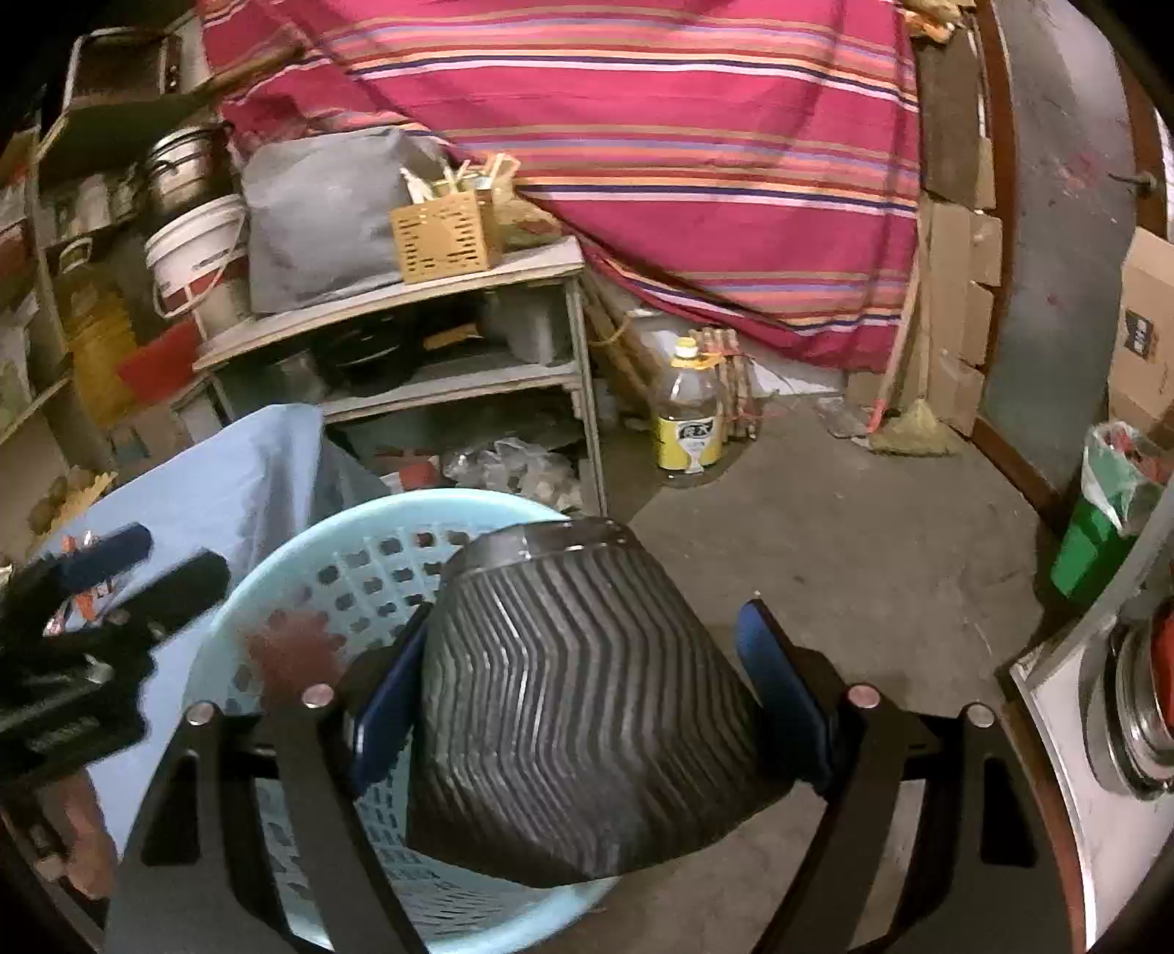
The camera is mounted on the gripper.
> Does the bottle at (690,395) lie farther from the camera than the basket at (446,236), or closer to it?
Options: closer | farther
farther
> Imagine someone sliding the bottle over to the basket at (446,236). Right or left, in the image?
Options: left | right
left
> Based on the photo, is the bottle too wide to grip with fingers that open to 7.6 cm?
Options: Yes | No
Yes
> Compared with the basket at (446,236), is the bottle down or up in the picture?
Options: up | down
down
